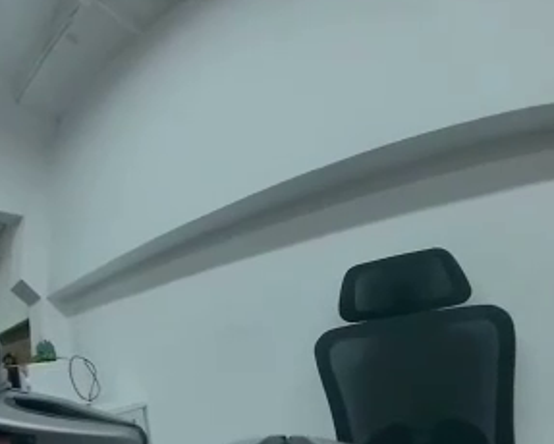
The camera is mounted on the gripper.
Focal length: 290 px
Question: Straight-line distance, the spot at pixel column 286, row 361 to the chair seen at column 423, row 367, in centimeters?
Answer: 44.4 cm

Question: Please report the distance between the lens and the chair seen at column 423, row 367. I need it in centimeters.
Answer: 60.6 cm

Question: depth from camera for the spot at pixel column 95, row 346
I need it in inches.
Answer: 57.8 in

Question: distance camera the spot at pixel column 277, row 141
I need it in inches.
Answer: 37.0 in

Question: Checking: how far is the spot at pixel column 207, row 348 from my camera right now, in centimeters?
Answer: 105.3 cm

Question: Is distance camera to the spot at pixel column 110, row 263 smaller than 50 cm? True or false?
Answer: false

